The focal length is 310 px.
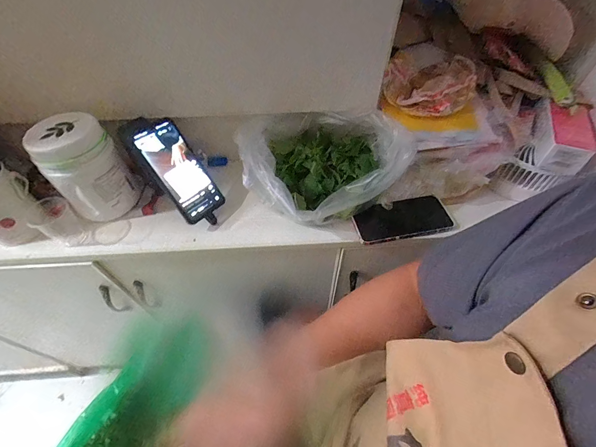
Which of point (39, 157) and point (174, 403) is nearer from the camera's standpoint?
point (39, 157)

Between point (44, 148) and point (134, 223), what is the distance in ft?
0.54

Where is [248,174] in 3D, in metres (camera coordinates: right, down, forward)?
(-0.074, -0.074, 0.468)

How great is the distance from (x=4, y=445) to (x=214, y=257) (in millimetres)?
1161

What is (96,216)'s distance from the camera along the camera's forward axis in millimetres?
527

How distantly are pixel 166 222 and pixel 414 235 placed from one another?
16.61 inches

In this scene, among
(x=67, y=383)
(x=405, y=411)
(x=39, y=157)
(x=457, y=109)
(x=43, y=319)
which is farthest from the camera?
(x=67, y=383)

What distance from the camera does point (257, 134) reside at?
0.50m

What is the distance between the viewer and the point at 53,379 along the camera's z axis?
3.538 feet

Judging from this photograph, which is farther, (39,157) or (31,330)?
(31,330)

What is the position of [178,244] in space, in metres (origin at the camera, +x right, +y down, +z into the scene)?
(-0.197, 0.035, 0.514)

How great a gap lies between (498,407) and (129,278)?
582mm

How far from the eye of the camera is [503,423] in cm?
20.7

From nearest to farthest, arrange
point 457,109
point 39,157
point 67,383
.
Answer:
point 39,157 → point 457,109 → point 67,383

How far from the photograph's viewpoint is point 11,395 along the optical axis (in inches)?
42.45

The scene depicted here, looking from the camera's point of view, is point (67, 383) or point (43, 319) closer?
point (43, 319)

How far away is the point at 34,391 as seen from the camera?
3.526 ft

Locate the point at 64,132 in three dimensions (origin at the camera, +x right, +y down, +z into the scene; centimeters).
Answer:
(-33.3, -13.1, 44.6)

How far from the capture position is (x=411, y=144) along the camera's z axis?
1.567 feet

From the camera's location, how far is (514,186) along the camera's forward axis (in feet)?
1.76

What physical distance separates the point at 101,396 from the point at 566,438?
0.57 metres

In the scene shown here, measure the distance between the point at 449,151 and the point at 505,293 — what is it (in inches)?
12.29

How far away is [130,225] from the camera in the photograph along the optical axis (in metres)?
0.54
